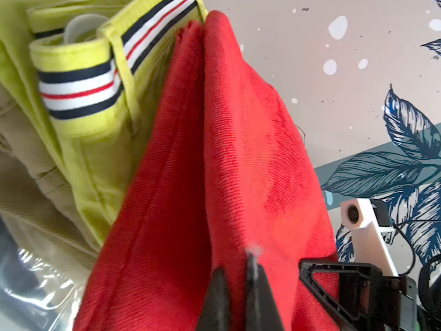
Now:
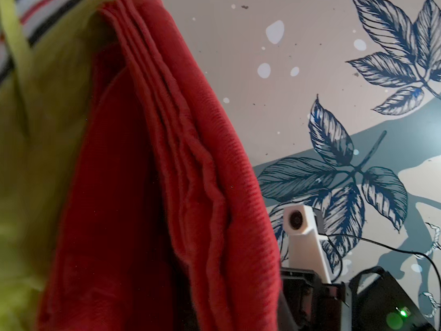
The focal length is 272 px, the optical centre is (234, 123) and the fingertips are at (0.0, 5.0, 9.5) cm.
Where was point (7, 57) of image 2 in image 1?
[119, 82]
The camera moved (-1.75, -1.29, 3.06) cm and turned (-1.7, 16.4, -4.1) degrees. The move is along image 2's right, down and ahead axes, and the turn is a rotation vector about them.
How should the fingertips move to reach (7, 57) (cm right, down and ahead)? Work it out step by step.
Match in image 1: (119, 82)
Lens distortion: small, but non-square pixels can throw off triangulation
Depth by eye: about 8.2 cm
Right of the camera = (x - centre x) * depth / focal length = (7 - 234) * 8.2 / 272 = -6.8 cm
Down from the camera = (y - centre y) * depth / focal length = (57 - 123) * 8.2 / 272 = -2.0 cm
From the fingertips = (right, down, depth) - fingertips = (-6.8, -2.0, 8.2) - (0.0, 5.0, 9.5) = (-6.8, -7.0, -1.3) cm
If I closed now, would that point be between the fingertips? no
